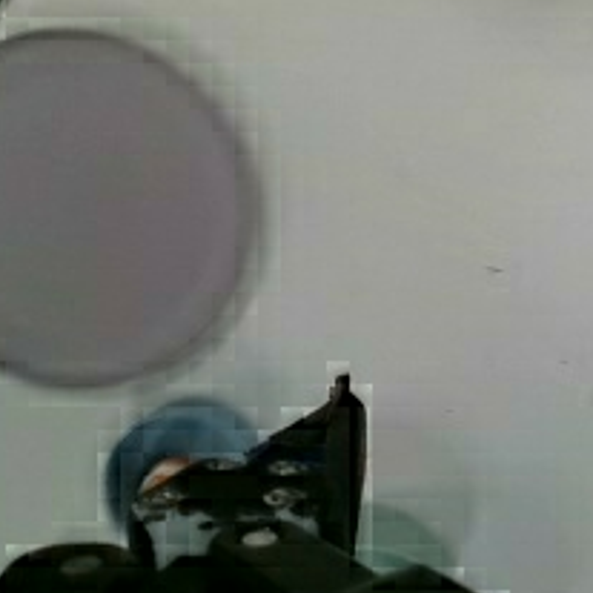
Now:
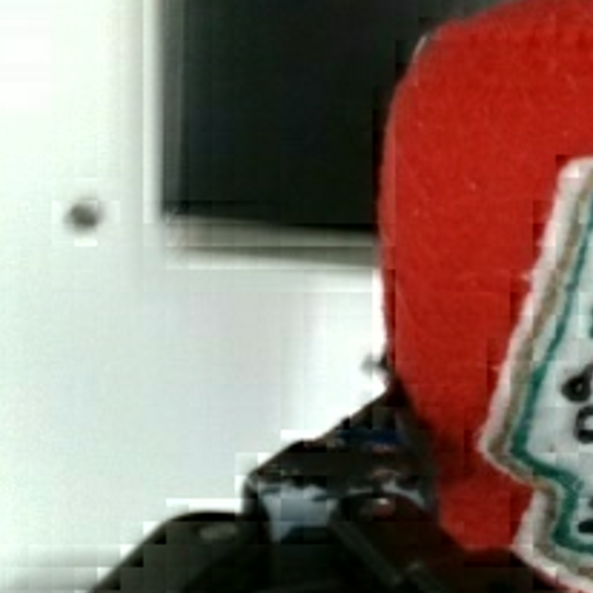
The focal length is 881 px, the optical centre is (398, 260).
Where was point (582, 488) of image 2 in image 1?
out of view
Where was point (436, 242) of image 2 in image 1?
out of view
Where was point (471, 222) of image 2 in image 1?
out of view
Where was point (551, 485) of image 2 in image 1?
out of view
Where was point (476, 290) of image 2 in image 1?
out of view
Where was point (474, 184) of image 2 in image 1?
out of view
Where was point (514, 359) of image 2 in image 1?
out of view
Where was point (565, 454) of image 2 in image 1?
out of view
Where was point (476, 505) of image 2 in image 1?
out of view
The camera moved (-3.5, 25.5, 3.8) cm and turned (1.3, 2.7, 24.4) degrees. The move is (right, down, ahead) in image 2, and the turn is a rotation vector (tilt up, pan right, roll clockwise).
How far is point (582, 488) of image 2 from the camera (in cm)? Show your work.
Same point in image 1: out of view, so can't triangulate
Depth by eye: about 19.8 cm
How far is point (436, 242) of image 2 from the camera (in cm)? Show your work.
Same point in image 1: out of view, so can't triangulate
Depth by eye: about 19.7 cm
